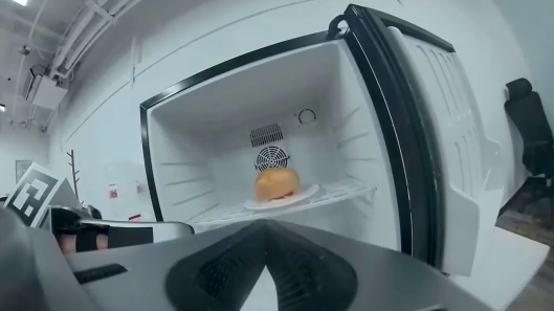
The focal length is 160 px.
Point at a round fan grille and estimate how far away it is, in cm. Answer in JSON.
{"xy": [270, 157], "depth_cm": 41.6}
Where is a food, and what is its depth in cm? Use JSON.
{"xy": [273, 182], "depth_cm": 29.0}
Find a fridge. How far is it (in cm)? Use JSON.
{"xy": [367, 106], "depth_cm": 19.6}
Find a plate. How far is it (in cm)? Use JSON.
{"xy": [280, 204], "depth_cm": 25.5}
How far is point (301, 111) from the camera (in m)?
0.414
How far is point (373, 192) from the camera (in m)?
0.229
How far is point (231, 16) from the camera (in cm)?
101.5
